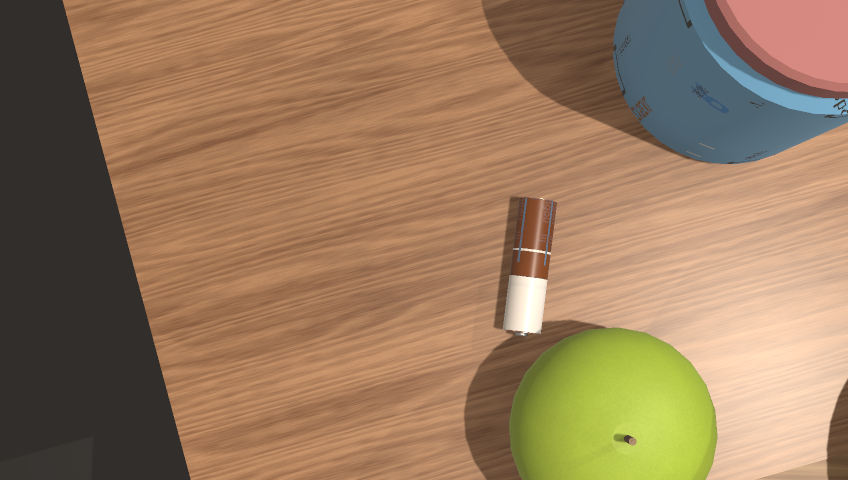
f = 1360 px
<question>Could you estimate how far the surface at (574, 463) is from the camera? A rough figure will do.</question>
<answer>The estimated depth of the surface at (574, 463) from the camera is 450 millimetres.</answer>
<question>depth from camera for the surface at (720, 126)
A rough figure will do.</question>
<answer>Measured from the camera, the surface at (720, 126) is 444 millimetres away.</answer>
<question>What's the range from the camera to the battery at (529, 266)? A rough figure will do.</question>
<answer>Looking through the camera, the battery at (529, 266) is about 502 millimetres away.</answer>
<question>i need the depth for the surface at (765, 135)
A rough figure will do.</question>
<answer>The z-distance from the camera to the surface at (765, 135) is 436 millimetres.</answer>
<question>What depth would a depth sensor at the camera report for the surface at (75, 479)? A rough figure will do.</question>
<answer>The depth of the surface at (75, 479) is 1231 millimetres.</answer>
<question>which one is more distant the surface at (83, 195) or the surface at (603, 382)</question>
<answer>Between the surface at (83, 195) and the surface at (603, 382), the greater distance from the camera belongs to the surface at (83, 195).</answer>
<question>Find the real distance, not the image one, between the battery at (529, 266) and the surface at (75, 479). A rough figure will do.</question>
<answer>The Euclidean distance from the battery at (529, 266) to the surface at (75, 479) measures 837 millimetres.</answer>
